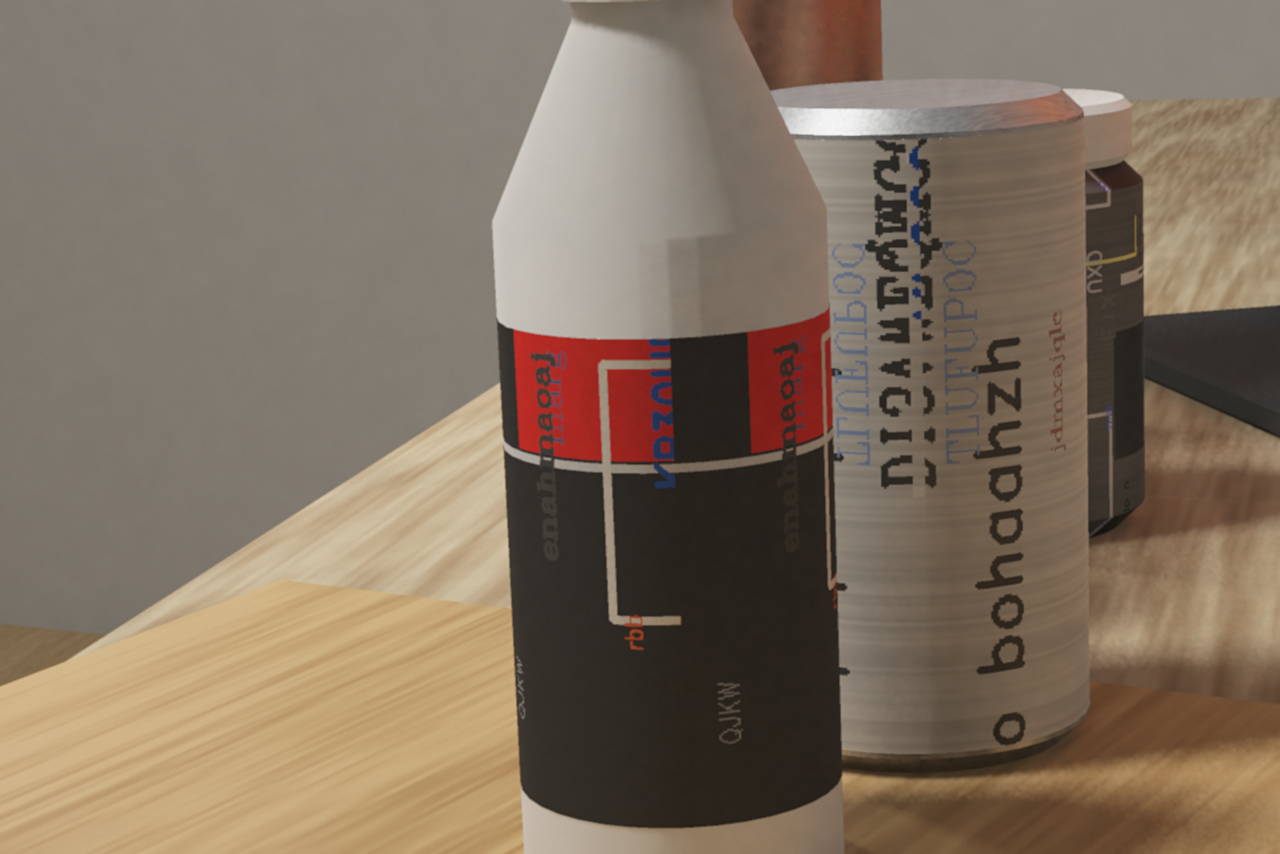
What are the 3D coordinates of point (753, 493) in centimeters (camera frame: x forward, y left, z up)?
(45.6, -1.8, -1.0)

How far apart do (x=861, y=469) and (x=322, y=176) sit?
3125mm

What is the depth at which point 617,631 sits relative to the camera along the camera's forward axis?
0.459 meters

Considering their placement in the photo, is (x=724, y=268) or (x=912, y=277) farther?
(x=912, y=277)

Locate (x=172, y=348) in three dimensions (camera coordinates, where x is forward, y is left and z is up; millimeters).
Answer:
(3748, 605, 102)

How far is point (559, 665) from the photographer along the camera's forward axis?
46.6 centimetres

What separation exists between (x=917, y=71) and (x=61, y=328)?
4.110 feet

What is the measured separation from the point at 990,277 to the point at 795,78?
26.5 centimetres

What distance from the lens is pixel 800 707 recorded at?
46.8 cm

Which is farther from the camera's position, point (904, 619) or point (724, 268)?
point (904, 619)

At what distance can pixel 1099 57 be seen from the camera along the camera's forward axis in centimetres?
313.5

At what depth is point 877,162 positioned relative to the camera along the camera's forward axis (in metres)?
0.507

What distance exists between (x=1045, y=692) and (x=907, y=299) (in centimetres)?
8.0

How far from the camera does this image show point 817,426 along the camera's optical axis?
0.465 meters

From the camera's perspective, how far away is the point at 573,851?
18.58 inches

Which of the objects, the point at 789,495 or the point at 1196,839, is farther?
the point at 1196,839

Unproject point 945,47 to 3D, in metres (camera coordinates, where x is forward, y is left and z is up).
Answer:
(3.209, -0.338, 0.420)

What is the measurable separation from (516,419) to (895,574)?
9.0 centimetres

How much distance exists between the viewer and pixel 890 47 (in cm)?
323.8

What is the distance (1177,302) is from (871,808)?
55.2 cm

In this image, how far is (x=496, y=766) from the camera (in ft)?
1.792
